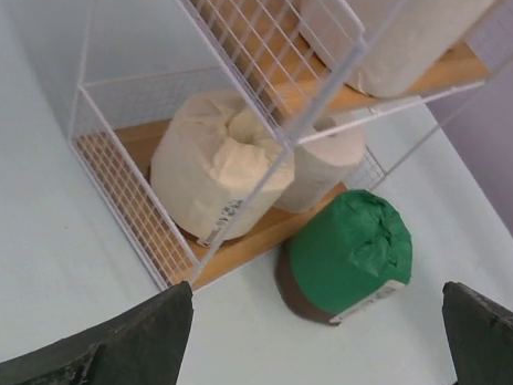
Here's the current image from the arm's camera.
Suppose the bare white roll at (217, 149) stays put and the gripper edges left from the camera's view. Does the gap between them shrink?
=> yes
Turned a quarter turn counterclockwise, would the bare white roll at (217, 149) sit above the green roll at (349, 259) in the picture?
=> no
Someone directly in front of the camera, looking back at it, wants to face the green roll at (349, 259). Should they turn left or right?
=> left
